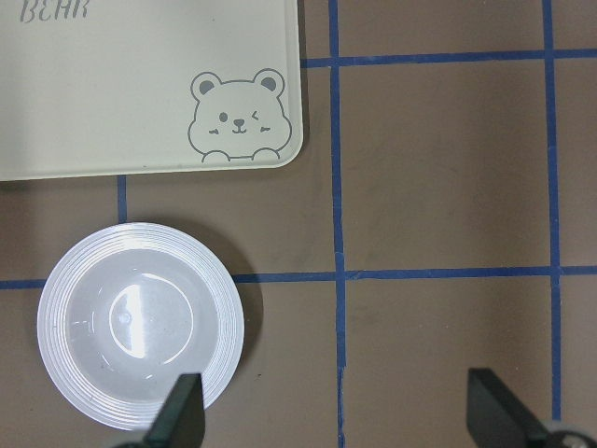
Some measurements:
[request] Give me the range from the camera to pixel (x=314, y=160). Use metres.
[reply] 0.483
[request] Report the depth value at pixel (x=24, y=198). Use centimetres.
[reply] 49.6
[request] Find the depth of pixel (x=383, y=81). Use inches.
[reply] 18.9
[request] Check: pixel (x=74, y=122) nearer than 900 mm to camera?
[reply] Yes
